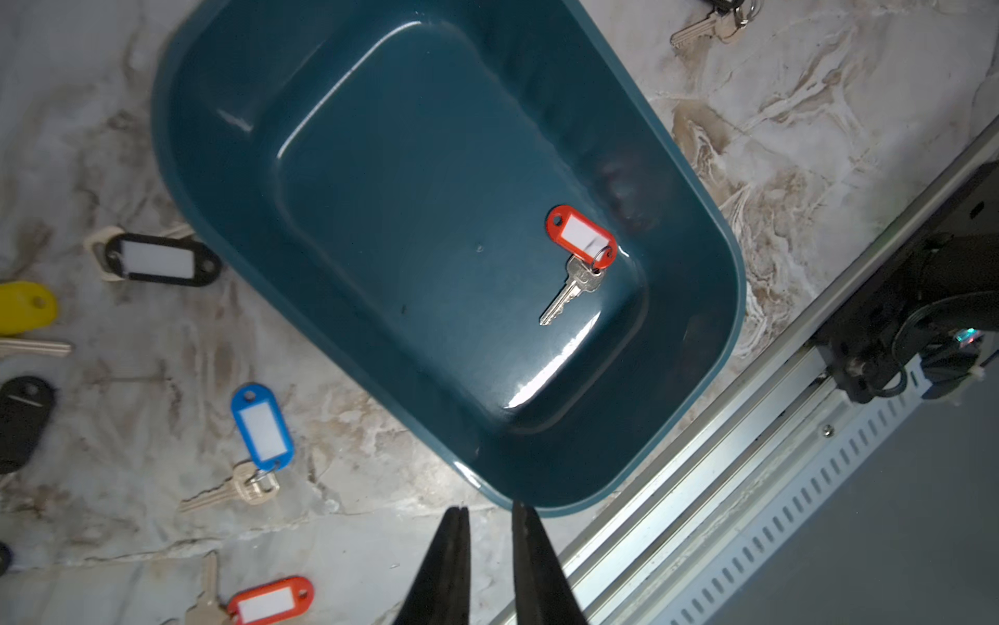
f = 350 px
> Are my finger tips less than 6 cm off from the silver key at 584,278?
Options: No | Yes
No
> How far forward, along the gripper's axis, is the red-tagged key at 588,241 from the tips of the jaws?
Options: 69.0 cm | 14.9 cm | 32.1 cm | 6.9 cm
14.9 cm
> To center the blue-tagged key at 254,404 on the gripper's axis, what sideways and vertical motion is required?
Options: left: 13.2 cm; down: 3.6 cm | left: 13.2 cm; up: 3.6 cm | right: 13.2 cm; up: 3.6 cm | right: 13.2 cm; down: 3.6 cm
left: 13.2 cm; down: 3.6 cm
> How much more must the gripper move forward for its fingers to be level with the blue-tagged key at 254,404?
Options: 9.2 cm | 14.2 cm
9.2 cm
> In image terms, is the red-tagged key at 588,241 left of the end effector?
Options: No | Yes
No
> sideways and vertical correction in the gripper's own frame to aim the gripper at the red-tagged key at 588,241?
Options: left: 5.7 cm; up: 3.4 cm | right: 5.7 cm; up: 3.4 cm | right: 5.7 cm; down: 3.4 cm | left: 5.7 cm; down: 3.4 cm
right: 5.7 cm; up: 3.4 cm
